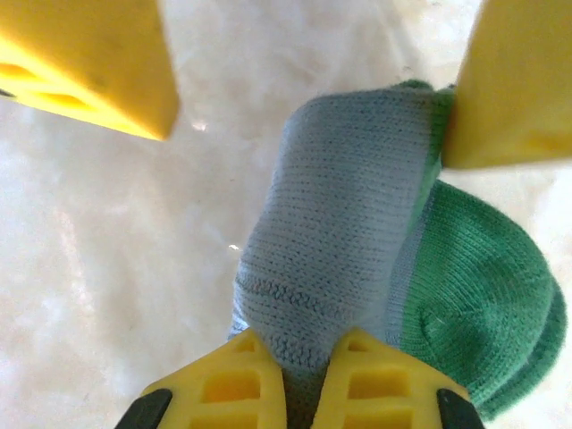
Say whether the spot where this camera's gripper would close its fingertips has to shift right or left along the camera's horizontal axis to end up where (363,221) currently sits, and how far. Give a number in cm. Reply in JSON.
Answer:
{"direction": "right", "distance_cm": 1.8}

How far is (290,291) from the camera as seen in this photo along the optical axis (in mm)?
80

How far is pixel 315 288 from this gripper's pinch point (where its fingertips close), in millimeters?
24

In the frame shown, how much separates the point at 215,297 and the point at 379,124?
7.3 centimetres

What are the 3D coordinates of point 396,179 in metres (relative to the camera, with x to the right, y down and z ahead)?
(0.027, -0.010, 0.086)

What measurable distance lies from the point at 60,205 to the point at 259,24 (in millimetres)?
99

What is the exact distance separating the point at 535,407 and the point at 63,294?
16.7 centimetres

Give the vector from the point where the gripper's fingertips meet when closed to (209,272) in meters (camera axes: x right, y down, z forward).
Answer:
(-0.026, -0.017, 0.024)

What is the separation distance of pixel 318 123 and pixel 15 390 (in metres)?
0.12

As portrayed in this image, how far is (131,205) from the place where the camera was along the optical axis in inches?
4.62

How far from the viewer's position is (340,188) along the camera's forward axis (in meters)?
0.09

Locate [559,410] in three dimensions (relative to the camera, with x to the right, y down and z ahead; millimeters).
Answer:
(99, 70, 126)

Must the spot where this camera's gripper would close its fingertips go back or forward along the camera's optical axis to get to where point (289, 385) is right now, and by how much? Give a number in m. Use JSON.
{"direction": "back", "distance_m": 0.021}

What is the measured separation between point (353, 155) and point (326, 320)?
0.131 ft

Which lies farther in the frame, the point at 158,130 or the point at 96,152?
the point at 96,152

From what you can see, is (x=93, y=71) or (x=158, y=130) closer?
(x=93, y=71)

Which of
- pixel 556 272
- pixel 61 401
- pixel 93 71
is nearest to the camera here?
pixel 93 71

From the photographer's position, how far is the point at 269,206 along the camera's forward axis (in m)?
0.09

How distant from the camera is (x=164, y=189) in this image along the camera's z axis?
0.393 feet

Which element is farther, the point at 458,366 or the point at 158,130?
the point at 458,366

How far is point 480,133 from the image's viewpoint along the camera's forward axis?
69 mm

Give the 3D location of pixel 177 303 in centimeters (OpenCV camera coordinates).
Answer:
(-3.5, 2.8, 11.4)

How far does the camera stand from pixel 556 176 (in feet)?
0.48

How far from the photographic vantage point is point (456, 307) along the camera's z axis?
4.54 inches

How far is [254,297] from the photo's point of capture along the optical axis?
82mm

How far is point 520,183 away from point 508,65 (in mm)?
99

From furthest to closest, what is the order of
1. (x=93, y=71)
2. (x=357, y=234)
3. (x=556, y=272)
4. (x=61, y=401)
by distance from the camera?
1. (x=556, y=272)
2. (x=61, y=401)
3. (x=357, y=234)
4. (x=93, y=71)
